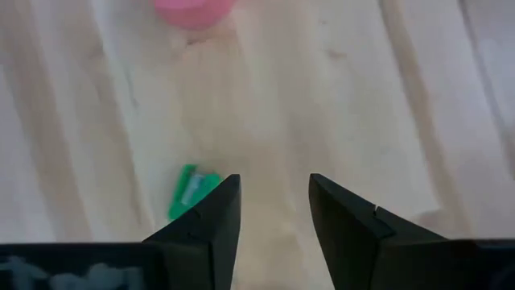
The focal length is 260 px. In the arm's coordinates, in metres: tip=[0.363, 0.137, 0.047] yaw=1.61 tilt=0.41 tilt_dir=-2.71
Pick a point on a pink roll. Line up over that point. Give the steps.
Pink roll: at (194, 14)
Spot straight below the gripper: (287, 175)
Error right in the image ≈ -0.054 m
Error up in the image ≈ 0.096 m
Image right, in the arm's axes = (cos(yaw), sin(yaw)) = (cos(1.61), sin(1.61)) = (-0.039, 0.999)
Image up, in the arm's axes = (-sin(yaw), cos(yaw)) = (-0.999, -0.039)
Move = error right × image right + error up × image up = -0.054 × (-0.039, 0.999) + 0.096 × (-0.999, -0.039) = (-0.094, -0.058) m
Goal = tip + move = (0.363, 0.137) + (-0.094, -0.058) = (0.269, 0.079) m
Distance to move = √((-0.094)² + (-0.058)²) = 0.110 m
Lined up before the move (within 0.02 m)? 0.110 ≥ 0.02, so no
